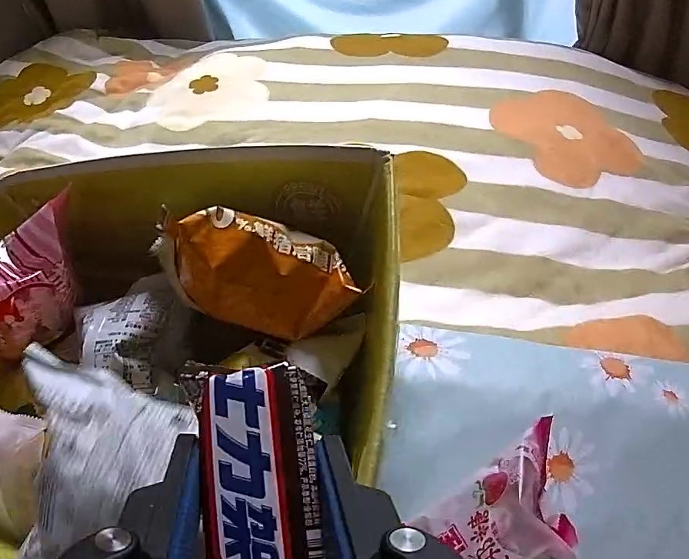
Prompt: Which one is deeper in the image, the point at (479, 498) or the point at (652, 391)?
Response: the point at (652, 391)

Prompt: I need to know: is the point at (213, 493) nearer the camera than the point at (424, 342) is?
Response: yes

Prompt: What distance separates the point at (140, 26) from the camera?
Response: approximately 1.255 m

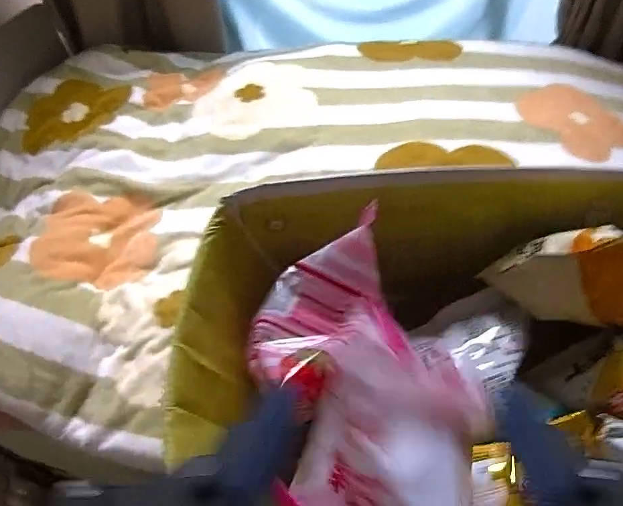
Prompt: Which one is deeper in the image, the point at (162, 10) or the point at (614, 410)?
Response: the point at (162, 10)

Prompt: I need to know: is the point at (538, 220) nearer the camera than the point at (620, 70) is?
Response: yes

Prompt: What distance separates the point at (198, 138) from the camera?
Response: approximately 0.828 m

